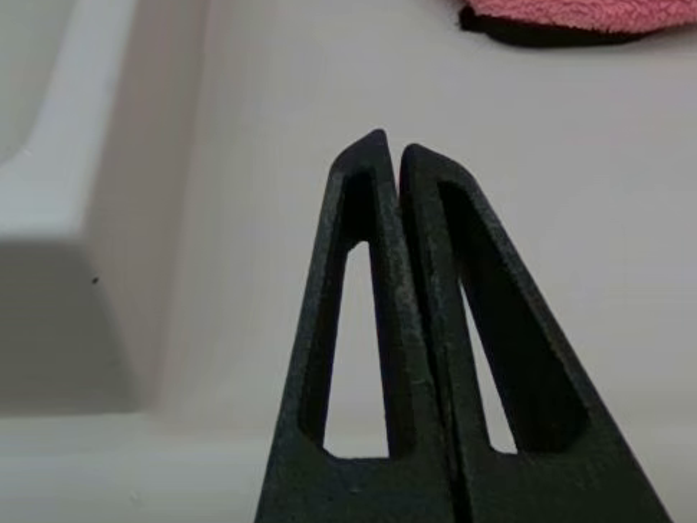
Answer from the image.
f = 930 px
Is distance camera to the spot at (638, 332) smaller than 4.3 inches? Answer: no
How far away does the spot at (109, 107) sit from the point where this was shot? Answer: 8.1 inches
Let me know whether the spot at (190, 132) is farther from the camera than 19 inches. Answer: no
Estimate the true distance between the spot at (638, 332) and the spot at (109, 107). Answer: 5.3 inches
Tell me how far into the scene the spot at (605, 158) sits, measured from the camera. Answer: 10.4 inches
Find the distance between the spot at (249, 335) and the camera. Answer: 8.9 inches
